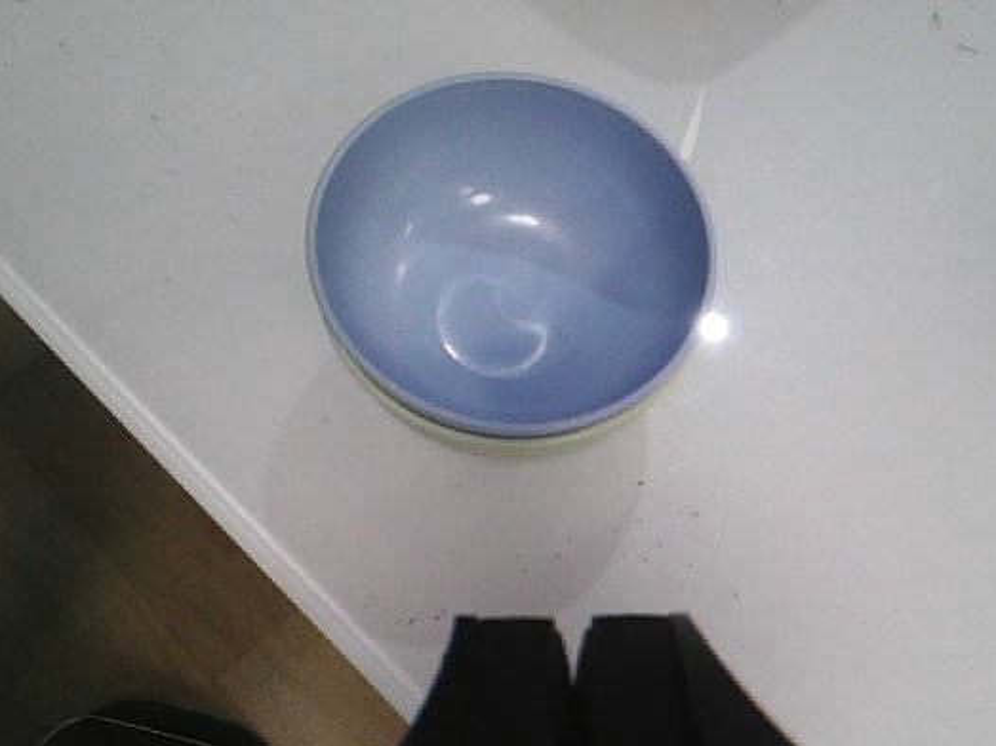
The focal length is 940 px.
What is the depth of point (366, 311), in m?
0.33
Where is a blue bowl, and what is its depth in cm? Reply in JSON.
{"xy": [509, 238], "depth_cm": 37.0}
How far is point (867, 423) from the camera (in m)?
0.37
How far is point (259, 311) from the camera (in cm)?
37.8
